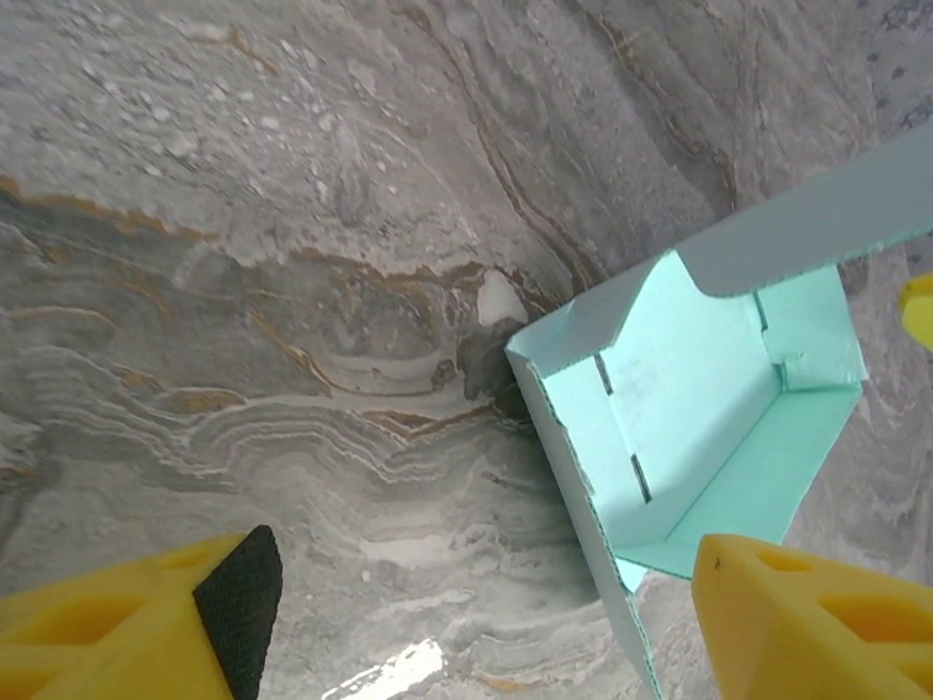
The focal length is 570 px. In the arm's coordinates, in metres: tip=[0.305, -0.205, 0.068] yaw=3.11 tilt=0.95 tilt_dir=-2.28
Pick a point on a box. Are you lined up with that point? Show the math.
Box: at (700, 395)
Where the gripper would land, going straight down: (326, 543)
Offset right in the image ≈ 0.171 m
Offset up in the image ≈ 0.052 m
Image right, in the arm's axes = (cos(yaw), sin(yaw)) = (cos(3.11), sin(3.11)) = (-1.000, 0.032)
Image up, in the arm's axes = (-sin(yaw), cos(yaw)) = (-0.032, -1.000)
Move = offset right × image right + offset up × image up = 0.171 × (-1.000, 0.032) + 0.052 × (-0.032, -1.000) = (-0.173, -0.047) m
Goal = tip + move = (0.305, -0.205) + (-0.173, -0.047) = (0.132, -0.252) m
Length of the move = √((-0.173)² + (-0.047)²) = 0.179 m
Lined up (within 0.02 m)? 0.179 ≥ 0.02, so no
